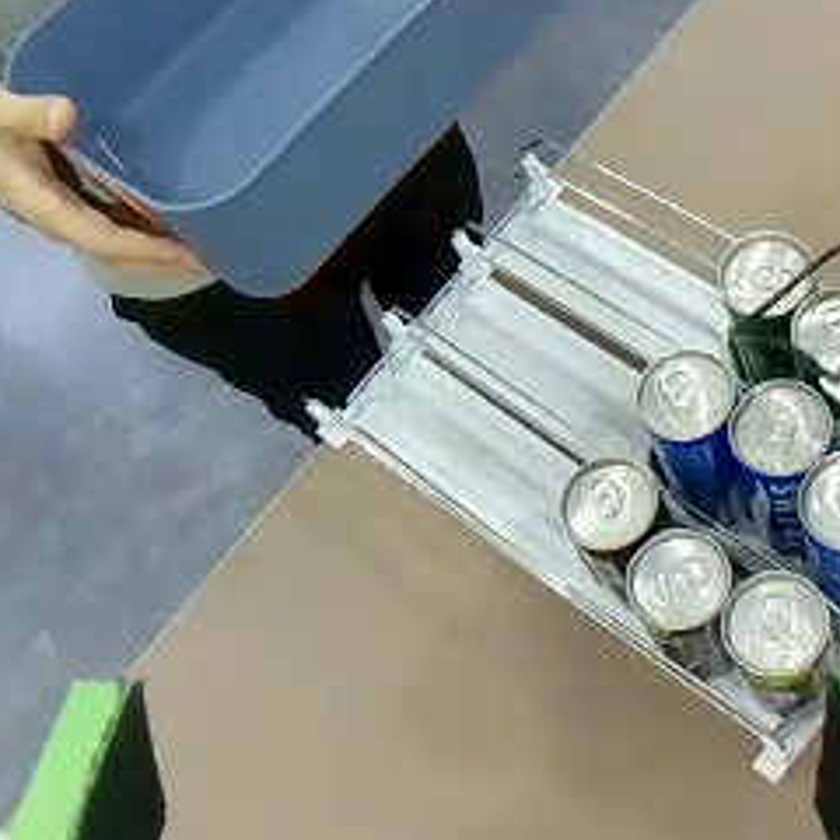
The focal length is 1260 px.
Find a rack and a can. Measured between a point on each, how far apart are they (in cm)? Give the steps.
Rack: at (498, 390), depth ~ 82.0 cm
Can: at (677, 575), depth ~ 60.1 cm
Gap across the image ~ 11.5 cm
Depth gap = 82.0 - 60.1 = 21.9 cm
Straight-line distance = sqrt(gap across the image**2 + depth gap**2) = sqrt(11.5**2 + 21.9**2) = 24.7 cm
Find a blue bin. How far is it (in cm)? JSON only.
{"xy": [288, 33], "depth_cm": 74.8}
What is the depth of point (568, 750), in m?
0.696
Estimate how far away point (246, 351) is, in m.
1.043
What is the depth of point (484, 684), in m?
0.730
